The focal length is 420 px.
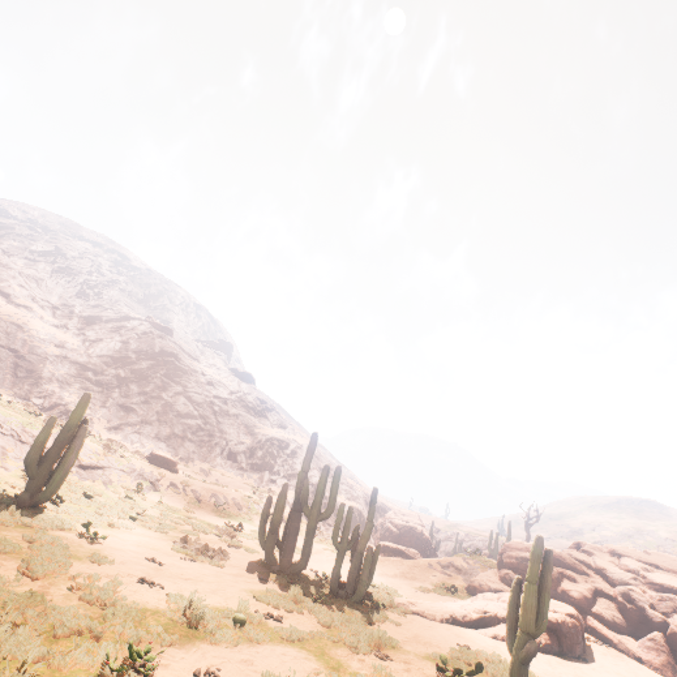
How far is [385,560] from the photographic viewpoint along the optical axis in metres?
25.2

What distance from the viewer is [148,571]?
10282 mm

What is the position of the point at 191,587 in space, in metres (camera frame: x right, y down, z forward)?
(-3.77, 6.39, 10.19)

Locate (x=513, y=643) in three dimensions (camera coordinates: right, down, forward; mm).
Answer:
(4342, 7630, 9996)

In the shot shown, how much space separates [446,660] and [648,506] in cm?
9131

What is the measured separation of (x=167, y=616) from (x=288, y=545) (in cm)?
906

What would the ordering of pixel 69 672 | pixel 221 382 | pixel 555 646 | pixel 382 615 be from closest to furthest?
pixel 69 672, pixel 382 615, pixel 555 646, pixel 221 382

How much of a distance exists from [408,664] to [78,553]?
823 centimetres

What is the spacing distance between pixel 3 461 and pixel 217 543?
10.1 metres

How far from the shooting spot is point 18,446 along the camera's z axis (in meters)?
19.4

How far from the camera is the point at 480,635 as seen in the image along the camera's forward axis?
45.4 feet

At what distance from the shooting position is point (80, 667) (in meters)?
5.48

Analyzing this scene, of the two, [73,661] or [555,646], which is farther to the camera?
[555,646]

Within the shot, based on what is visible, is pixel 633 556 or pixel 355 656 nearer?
pixel 355 656

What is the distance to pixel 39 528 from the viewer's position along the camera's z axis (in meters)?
11.1

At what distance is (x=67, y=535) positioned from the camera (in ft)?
36.9

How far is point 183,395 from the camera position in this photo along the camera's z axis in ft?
162

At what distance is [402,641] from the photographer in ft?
35.1

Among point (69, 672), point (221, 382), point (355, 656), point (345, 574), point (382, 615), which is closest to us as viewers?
point (69, 672)

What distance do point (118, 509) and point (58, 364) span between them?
106 ft

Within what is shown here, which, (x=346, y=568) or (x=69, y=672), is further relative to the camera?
(x=346, y=568)

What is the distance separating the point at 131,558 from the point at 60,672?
625 centimetres

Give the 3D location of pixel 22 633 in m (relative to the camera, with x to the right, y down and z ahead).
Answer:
(-4.63, 4.34, 5.76)
